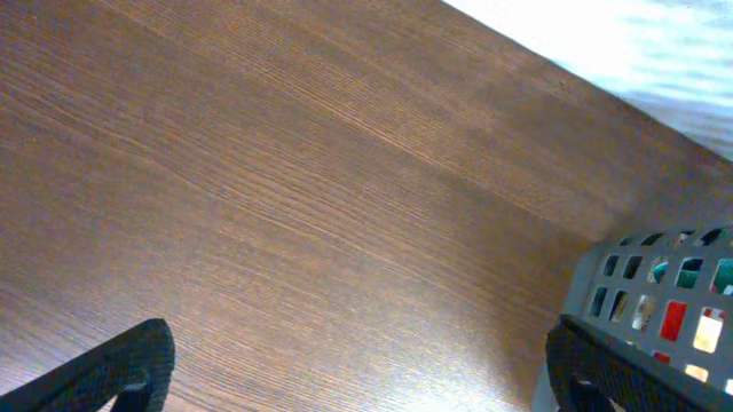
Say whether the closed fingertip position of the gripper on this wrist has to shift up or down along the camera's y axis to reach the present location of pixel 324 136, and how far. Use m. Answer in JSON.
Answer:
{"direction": "up", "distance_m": 0.096}

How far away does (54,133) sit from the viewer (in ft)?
0.957

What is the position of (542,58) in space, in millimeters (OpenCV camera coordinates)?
(176, -149, 372)

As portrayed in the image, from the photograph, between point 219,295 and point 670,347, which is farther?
point 219,295

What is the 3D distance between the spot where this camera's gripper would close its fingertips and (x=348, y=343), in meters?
0.245

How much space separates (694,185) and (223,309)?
492 millimetres

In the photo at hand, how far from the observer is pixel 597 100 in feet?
1.249

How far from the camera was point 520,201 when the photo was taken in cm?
36.0

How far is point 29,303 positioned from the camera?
283 millimetres

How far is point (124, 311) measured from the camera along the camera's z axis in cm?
29.4

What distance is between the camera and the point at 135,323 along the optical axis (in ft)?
0.968

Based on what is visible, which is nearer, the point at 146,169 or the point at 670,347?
the point at 670,347

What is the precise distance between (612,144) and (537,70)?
110mm

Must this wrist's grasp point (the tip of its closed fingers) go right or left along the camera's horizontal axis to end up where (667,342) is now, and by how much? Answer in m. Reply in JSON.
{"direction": "right", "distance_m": 0.194}

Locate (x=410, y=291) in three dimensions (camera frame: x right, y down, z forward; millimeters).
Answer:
(38, 76, 336)

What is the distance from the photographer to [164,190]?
0.997ft

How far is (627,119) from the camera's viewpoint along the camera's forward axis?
386mm

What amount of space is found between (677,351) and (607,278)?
10.5 cm

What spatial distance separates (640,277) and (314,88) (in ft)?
1.020

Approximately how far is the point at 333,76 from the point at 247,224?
0.498 feet

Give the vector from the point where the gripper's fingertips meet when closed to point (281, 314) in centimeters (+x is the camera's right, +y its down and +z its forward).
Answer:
(-7.3, 5.7, 22.0)

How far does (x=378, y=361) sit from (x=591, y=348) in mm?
273

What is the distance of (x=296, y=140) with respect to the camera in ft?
1.066

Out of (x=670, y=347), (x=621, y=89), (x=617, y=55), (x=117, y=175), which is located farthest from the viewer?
(x=621, y=89)

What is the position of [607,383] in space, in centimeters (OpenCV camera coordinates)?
(4.7, 3.5, 7.3)

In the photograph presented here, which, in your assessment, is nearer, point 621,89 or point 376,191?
point 376,191

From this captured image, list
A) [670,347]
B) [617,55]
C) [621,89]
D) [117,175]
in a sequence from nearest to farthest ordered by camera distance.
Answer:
[670,347]
[117,175]
[617,55]
[621,89]
